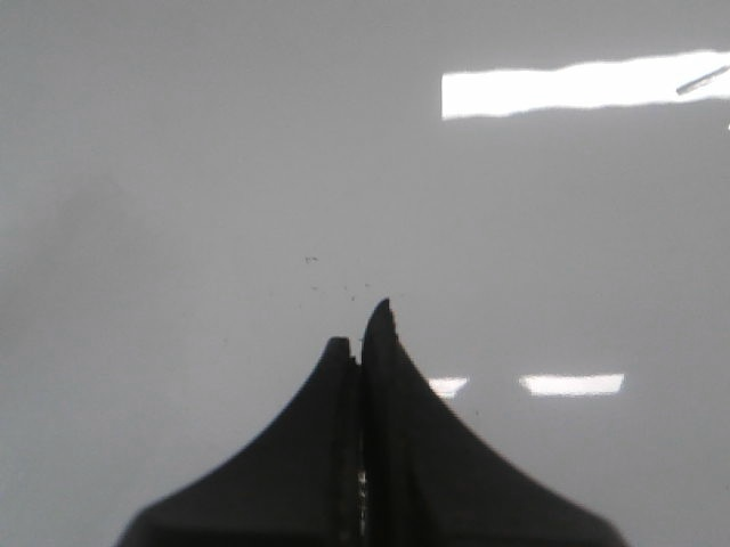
Pixel (226, 74) is how far from the camera? Round it. Answer in a sentence. Answer: I'd estimate 18 inches.
For this image, determine the depth of pixel (229, 251). Round it. Tell me briefly. Answer: Looks like 16 inches.
Would pixel (533, 328) be more than 33 inches from the camera in this shot? True or false? Answer: False
